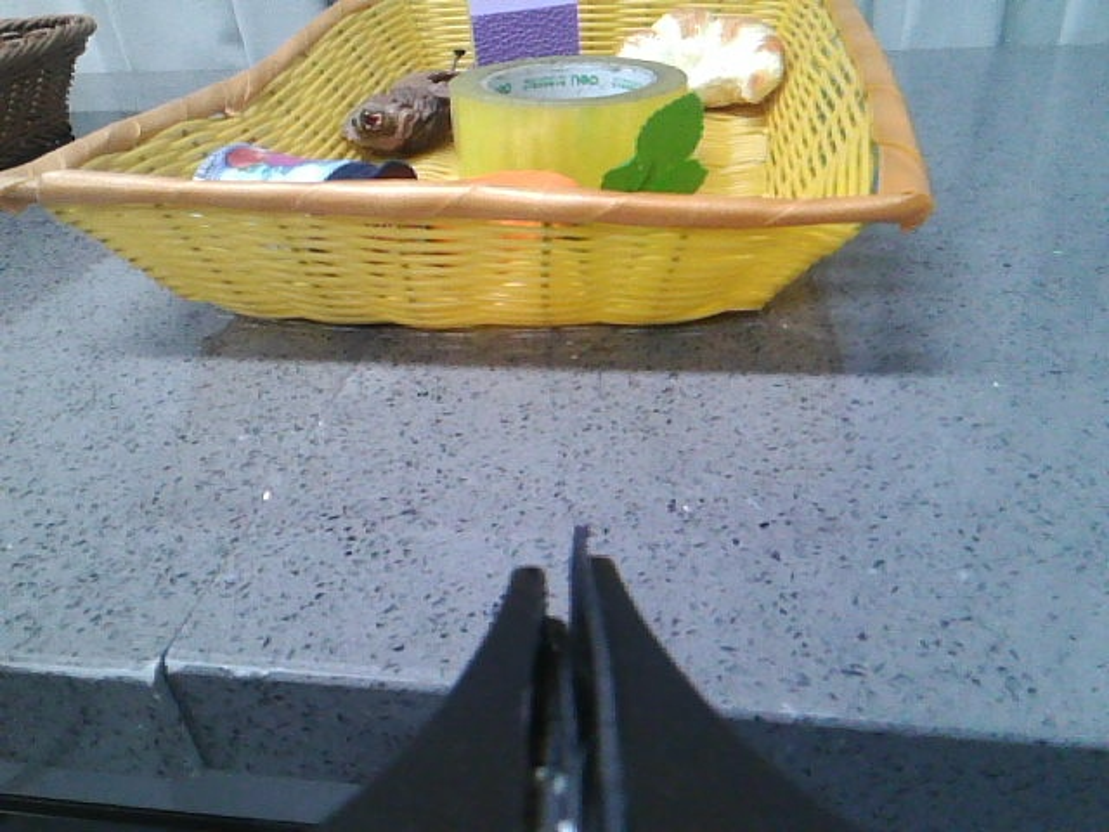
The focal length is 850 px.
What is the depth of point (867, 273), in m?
0.337
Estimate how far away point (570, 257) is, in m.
0.265
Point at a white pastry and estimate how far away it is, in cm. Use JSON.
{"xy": [711, 54], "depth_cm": 47.2}
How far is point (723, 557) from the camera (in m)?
0.209
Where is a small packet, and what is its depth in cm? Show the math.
Location: (286, 167)
Opposite edges: (205, 160), (410, 167)
Size in the image = √((410 - 205)² + (167 - 160)²) = 205 px
Real size ≈ 8.0 cm
Depth = focal length · real size / size in the image = 850 · 8.0 / 205 = 33.2 cm
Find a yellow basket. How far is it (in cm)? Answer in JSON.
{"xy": [520, 260], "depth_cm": 26.9}
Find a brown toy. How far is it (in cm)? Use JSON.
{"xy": [401, 117], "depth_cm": 45.1}
